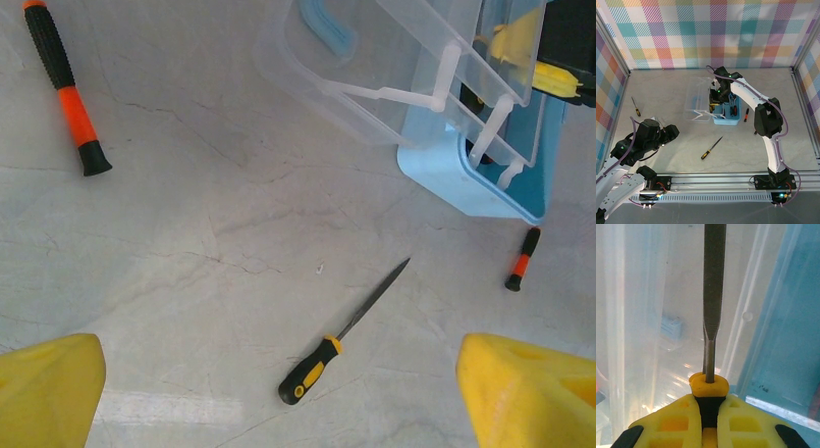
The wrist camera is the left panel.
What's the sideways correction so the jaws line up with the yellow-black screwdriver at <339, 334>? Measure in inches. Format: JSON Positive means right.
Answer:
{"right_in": 2.0}
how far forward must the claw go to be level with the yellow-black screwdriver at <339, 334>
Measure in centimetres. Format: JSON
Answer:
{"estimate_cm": 17.7}
